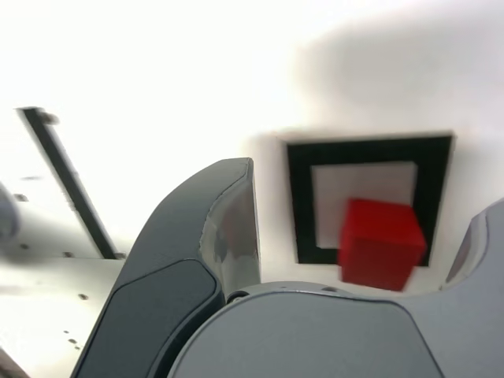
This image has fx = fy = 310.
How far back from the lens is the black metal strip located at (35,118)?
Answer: 225mm
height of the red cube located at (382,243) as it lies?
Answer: 40mm
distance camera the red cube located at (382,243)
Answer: 175mm
